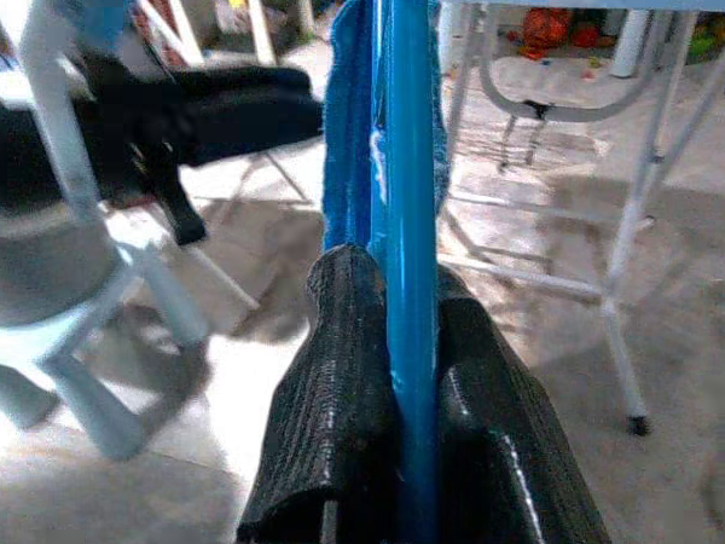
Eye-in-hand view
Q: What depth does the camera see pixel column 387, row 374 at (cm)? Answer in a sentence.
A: In this image, the depth of pixel column 387, row 374 is roughly 6.1 centimeters.
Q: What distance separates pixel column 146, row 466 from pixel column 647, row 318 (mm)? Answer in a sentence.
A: Pixel column 146, row 466 and pixel column 647, row 318 are 1019 millimeters apart.
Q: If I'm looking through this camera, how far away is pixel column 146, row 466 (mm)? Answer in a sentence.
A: The estimated depth of pixel column 146, row 466 from the camera is 890 millimeters.
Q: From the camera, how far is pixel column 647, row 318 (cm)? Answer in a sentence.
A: From where the picture was taken, pixel column 647, row 318 is about 101.4 centimeters away.
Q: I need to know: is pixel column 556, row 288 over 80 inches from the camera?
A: Nope
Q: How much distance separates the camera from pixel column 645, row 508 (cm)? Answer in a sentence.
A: From the viewpoint of this photo, pixel column 645, row 508 is 78.6 centimeters away.
